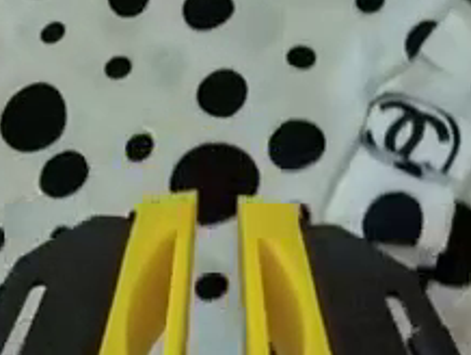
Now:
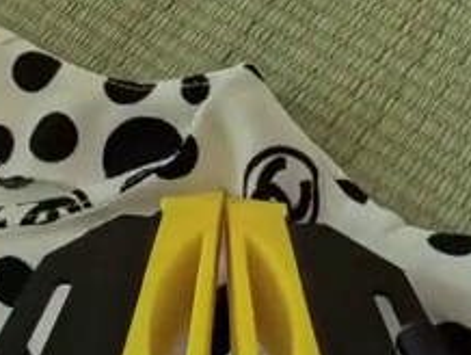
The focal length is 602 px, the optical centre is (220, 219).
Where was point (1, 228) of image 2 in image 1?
out of view
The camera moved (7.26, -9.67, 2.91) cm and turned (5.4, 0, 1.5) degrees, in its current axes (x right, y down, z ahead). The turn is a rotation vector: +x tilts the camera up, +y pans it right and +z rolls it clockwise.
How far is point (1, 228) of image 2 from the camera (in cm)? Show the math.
Match in image 1: out of view, so can't triangulate
Estimated depth ≈ 18.3 cm
